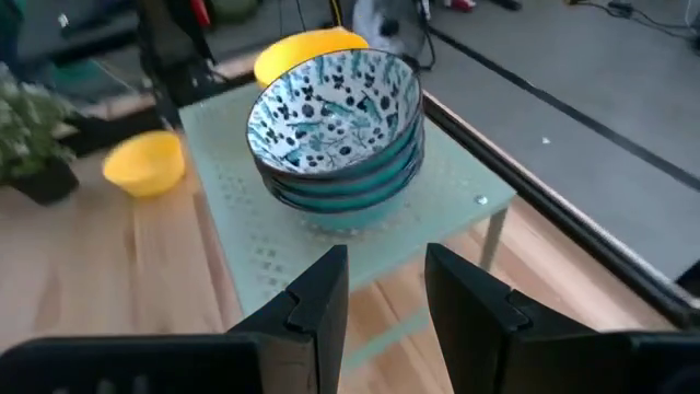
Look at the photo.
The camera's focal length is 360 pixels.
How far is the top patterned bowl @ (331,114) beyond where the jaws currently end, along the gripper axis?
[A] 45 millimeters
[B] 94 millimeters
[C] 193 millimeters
C
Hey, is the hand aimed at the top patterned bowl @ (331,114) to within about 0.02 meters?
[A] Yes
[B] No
B
